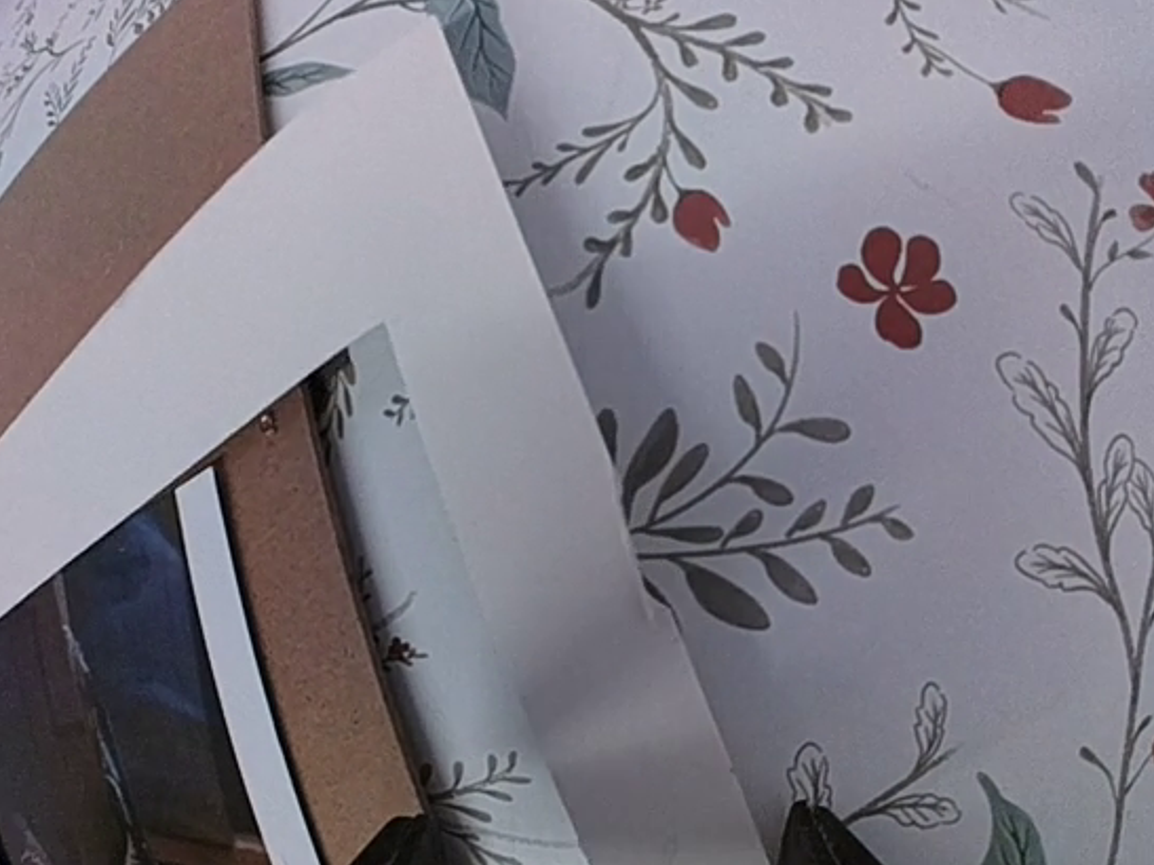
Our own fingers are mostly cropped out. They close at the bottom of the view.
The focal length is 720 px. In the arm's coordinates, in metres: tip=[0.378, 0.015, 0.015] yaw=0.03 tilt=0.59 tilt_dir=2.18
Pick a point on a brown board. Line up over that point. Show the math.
Brown board: at (165, 127)
Where the gripper would land: (631, 820)
Gap right in the picture ≈ -0.120 m
Gap up in the picture ≈ 0.150 m
Picture right, in the arm's axes = (cos(yaw), sin(yaw)) = (cos(0.03), sin(0.03)) = (1.000, 0.030)
Picture up, in the arm's axes = (-sin(yaw), cos(yaw)) = (-0.030, 1.000)
Move = gap right × picture right + gap up × picture up = -0.120 × (1.000, 0.030) + 0.150 × (-0.030, 1.000) = (-0.124, 0.146) m
Target = tip + move = (0.378, 0.015) + (-0.124, 0.146) = (0.254, 0.161) m
Length of the move = √((-0.124)² + 0.146²) = 0.192 m
Lined up to begin with (within 0.02 m)? 0.192 ≥ 0.02, so no
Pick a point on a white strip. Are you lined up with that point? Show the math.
White strip: at (241, 686)
Where the gripper would land: (631, 820)
Gap right in the picture ≈ -0.079 m
Gap up in the picture ≈ 0.015 m
Picture right, in the arm's axes = (cos(yaw), sin(yaw)) = (cos(0.03), sin(0.03)) = (1.000, 0.030)
Picture up, in the arm's axes = (-sin(yaw), cos(yaw)) = (-0.030, 1.000)
Move = gap right × picture right + gap up × picture up = -0.079 × (1.000, 0.030) + 0.015 × (-0.030, 1.000) = (-0.079, 0.013) m
Target = tip + move = (0.378, 0.015) + (-0.079, 0.013) = (0.299, 0.028) m
Length of the move = √((-0.079)² + 0.013²) = 0.080 m
Lined up (within 0.02 m)? 0.080 ≥ 0.02, so no
